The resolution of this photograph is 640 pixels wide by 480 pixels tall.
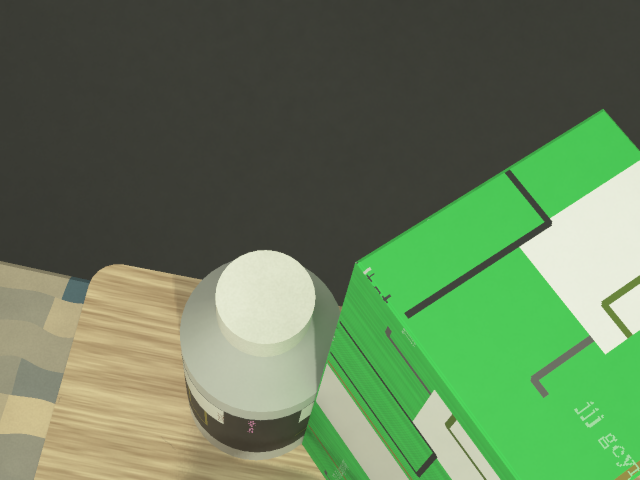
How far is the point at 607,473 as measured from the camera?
220mm

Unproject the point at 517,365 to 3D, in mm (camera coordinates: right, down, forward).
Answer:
(43, 27, 228)

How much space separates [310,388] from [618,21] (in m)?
1.107

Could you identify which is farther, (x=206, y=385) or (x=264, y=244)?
(x=264, y=244)

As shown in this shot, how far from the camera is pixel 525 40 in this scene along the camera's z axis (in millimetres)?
1303

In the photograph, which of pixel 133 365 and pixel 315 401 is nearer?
pixel 315 401

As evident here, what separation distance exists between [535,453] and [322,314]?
0.415 feet

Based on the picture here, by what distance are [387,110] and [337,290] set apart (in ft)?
0.780

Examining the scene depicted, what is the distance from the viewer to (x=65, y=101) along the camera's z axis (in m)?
1.218

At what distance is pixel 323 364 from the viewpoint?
33.8cm

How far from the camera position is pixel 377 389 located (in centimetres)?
27.4

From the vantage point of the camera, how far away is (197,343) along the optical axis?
0.335 m

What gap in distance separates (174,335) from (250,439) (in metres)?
0.069

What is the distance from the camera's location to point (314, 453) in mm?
396

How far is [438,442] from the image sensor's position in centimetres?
25.2

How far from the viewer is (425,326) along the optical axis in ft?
0.754

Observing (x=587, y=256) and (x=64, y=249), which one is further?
(x=64, y=249)

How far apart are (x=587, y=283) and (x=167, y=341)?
0.732ft

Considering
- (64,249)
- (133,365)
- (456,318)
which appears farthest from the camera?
(64,249)

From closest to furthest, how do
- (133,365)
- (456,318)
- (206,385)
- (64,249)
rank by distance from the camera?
(456,318)
(206,385)
(133,365)
(64,249)

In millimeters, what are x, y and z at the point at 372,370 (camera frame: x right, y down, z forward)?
(13, 33, 269)

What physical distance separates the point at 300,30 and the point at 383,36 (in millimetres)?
102

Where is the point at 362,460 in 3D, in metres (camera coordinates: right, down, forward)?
(0.013, 0.070, 0.333)
